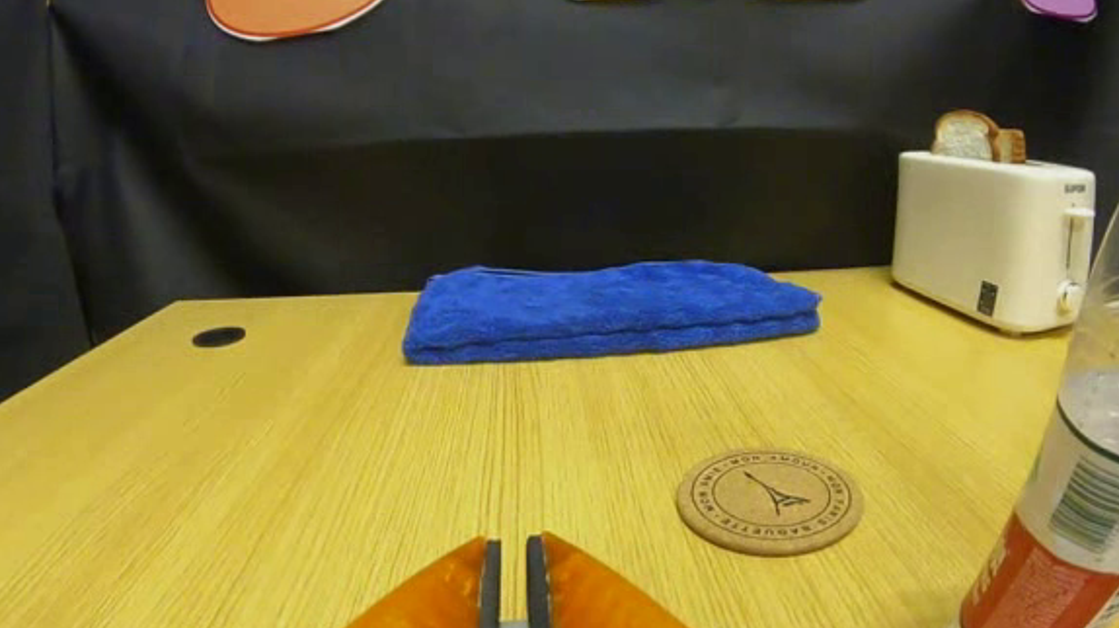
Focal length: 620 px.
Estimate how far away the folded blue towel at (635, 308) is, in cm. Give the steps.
Actual size: about 33.4 cm
Edge pixels: (410, 318), (819, 300)
Size in the image = sqrt((819 - 410)^2 + (318 - 300)^2) = 409 px
Depth = focal length * actual size / size in the image = 620 * 33.4 / 409 = 50.6 cm
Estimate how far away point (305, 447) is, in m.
0.337
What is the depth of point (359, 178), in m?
0.639
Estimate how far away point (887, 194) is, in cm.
58.3
